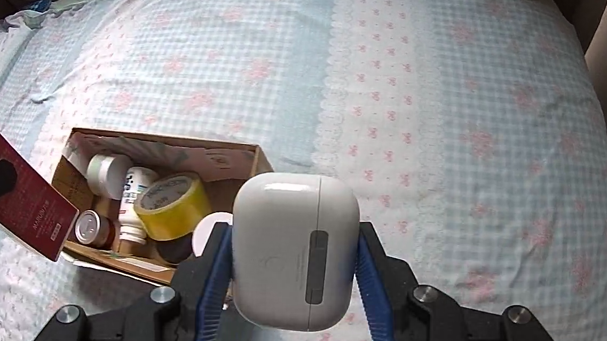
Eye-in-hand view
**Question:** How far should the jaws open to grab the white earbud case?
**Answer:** approx. 40 mm

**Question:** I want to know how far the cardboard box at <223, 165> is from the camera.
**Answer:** approx. 406 mm

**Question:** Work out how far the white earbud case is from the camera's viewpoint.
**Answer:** approx. 100 mm

